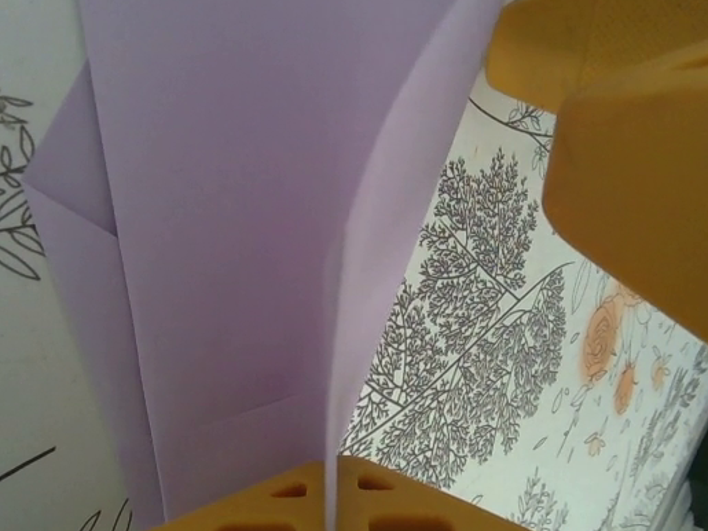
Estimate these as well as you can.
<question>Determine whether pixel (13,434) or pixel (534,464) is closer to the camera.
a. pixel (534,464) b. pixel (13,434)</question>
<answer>b</answer>
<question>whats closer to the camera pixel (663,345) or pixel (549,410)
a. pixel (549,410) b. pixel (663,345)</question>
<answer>a</answer>
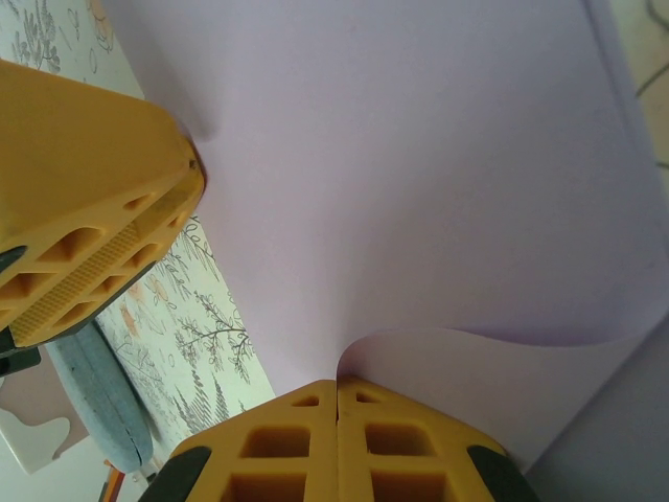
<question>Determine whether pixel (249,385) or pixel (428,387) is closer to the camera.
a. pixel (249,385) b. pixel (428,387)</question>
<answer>b</answer>
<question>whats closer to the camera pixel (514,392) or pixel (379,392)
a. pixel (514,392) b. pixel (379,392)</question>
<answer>a</answer>
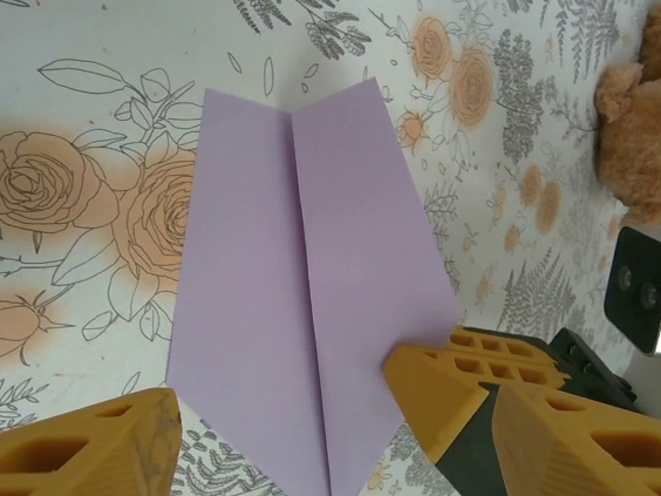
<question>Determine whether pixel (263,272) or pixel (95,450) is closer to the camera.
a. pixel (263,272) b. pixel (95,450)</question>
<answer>b</answer>
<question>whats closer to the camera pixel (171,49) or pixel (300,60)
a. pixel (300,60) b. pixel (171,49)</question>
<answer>b</answer>
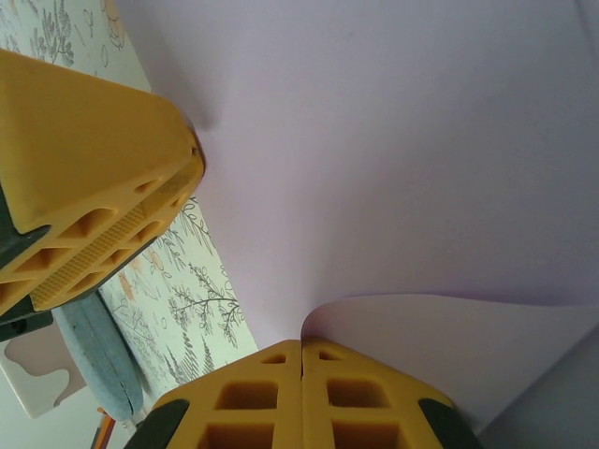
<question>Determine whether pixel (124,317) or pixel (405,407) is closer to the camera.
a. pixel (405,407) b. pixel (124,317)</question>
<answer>a</answer>
